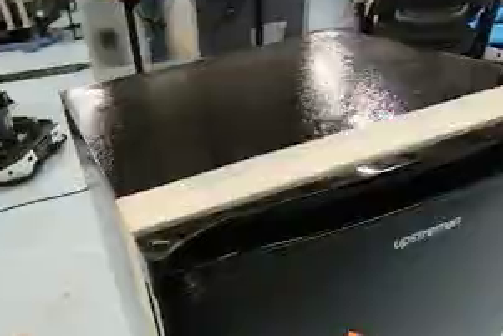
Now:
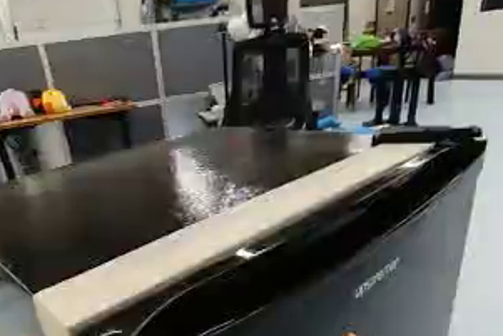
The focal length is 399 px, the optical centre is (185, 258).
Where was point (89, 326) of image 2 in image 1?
[146, 234]
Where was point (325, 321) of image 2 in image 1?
[355, 263]
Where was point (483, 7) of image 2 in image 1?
out of view
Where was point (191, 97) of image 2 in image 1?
out of view
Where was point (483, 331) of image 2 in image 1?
out of view
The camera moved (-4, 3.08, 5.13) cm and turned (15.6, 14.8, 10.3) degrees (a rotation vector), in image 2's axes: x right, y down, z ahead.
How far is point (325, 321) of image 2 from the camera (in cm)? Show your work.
Same point in image 1: (355, 263)
Lens distortion: small
Corrected for the turn = (355, 263) rotated by (-15.6, -14.8, -10.3) degrees = (254, 350)
Parallax in x = 254 - 325 = -71 px
Pixels from centre = 254 - 185 = 69 px
Depth = (focal length * move right - pixels from centre * move ahead) / parallax = (399 * (-4) - 69 * 5.13) / (-71) = (-1596 - 353.97) / (-71) = -1949.97 / (-71) = 27.5 cm
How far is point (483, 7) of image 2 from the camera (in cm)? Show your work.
Same point in image 1: out of view, so can't triangulate
Depth ~ 602.6 cm
